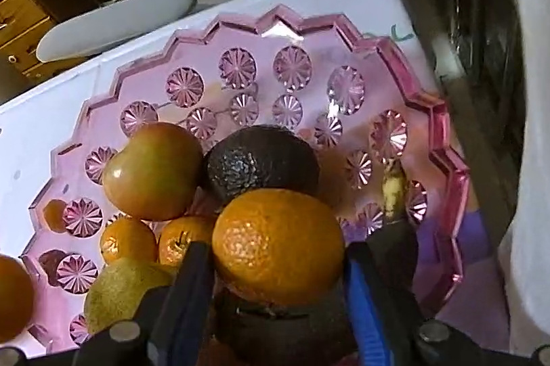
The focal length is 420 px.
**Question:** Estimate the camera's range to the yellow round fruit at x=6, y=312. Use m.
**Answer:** about 0.141 m

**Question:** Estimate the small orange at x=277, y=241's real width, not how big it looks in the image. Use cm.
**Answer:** about 3.7 cm

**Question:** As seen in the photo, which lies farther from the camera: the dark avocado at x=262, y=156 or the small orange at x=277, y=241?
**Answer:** the dark avocado

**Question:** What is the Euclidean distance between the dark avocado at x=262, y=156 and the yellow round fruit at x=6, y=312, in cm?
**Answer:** about 15.6 cm

